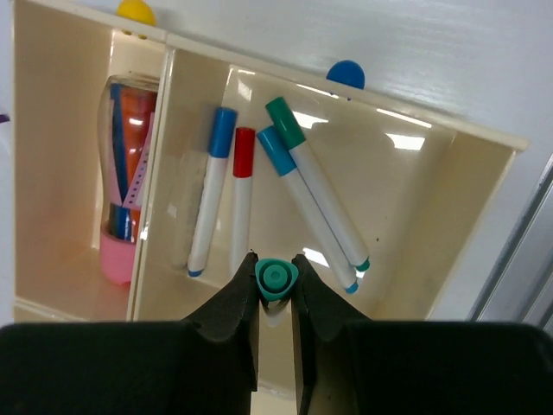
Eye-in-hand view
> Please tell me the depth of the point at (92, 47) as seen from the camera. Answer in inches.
7.6 in
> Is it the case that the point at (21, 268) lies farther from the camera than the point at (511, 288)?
nope
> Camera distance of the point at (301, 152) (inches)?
8.0 in
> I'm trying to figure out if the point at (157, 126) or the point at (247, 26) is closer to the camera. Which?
the point at (157, 126)
